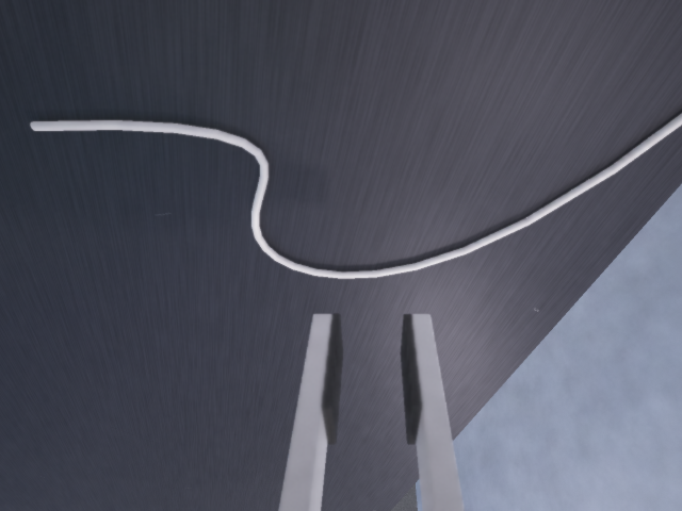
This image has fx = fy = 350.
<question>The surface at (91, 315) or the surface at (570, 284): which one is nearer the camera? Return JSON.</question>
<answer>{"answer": "surface at (570, 284)"}</answer>
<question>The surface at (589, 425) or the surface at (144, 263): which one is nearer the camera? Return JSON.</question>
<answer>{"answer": "surface at (144, 263)"}</answer>
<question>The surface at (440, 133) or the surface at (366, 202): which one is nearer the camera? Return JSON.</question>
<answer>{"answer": "surface at (440, 133)"}</answer>
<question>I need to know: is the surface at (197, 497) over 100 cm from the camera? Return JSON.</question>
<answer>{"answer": false}</answer>
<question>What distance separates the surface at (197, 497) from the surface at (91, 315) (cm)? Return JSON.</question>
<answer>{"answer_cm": 33.5}</answer>
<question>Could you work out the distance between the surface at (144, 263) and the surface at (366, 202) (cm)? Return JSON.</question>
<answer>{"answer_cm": 14.2}</answer>
